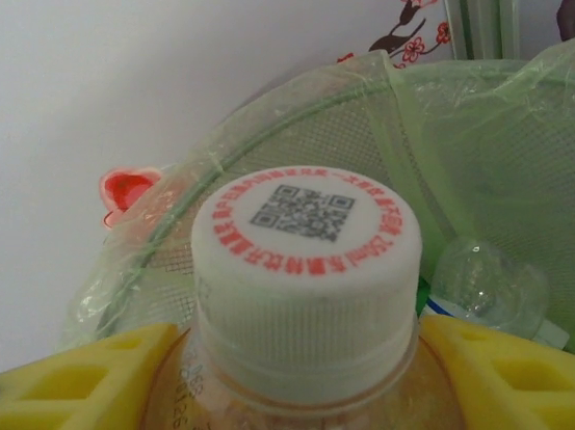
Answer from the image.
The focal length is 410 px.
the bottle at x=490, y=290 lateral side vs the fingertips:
right
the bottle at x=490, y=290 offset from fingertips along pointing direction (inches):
5
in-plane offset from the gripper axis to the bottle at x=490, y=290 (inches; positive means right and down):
[5, 4]
